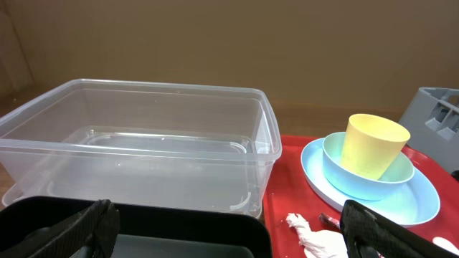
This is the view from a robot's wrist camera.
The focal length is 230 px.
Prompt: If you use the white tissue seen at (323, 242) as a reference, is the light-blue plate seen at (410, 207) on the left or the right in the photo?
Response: right

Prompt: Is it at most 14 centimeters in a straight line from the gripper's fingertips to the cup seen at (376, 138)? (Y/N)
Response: N

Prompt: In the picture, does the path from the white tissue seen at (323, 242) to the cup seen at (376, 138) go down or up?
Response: up

